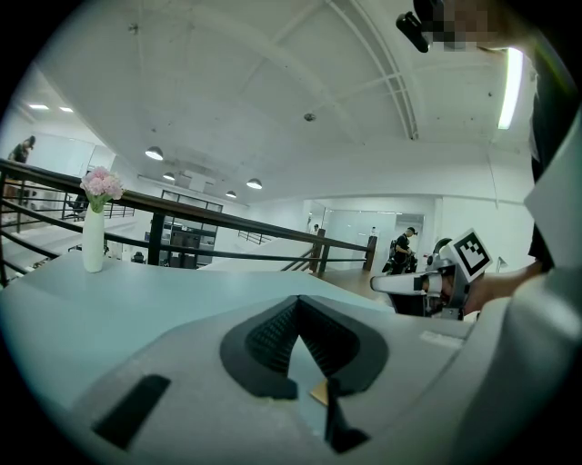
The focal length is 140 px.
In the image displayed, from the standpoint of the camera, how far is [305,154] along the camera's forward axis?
4031 mm

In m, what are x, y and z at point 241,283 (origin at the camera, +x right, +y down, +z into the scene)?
(-0.225, 0.221, 0.519)

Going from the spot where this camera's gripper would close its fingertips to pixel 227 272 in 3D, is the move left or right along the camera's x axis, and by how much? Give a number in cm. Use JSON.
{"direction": "left", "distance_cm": 33.1}

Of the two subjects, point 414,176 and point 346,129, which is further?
point 346,129

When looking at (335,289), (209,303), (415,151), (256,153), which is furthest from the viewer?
(256,153)

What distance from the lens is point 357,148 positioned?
10.053 ft

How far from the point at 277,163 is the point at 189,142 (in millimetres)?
3246

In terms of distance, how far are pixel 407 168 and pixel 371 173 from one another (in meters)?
0.804

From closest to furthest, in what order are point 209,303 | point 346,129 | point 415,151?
point 209,303, point 415,151, point 346,129

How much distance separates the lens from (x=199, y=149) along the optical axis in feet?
12.897

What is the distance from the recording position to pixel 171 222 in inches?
209.53

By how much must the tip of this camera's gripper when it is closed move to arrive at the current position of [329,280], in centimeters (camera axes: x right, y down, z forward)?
(23.4, 31.2, 83.7)

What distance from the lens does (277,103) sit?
2.301m

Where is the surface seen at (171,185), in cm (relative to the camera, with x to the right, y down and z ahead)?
(-539.5, -192.3, 456.6)

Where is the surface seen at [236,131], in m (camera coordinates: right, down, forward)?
(-1.660, -2.774, 3.172)

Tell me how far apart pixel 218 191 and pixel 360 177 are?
5873mm

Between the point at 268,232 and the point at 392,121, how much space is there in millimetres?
3358

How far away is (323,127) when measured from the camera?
2819 mm

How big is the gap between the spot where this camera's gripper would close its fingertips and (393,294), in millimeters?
176

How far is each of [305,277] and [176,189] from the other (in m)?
6.925

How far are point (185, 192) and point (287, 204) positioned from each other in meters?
4.733

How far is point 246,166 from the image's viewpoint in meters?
5.005

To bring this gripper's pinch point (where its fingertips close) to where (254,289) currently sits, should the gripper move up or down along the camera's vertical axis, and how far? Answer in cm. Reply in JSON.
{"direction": "down", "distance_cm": 18.1}

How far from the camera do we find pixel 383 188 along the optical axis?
257.4 centimetres

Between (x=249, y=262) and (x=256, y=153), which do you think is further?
(x=256, y=153)

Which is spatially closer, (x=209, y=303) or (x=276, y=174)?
(x=209, y=303)

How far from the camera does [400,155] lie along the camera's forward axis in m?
2.326
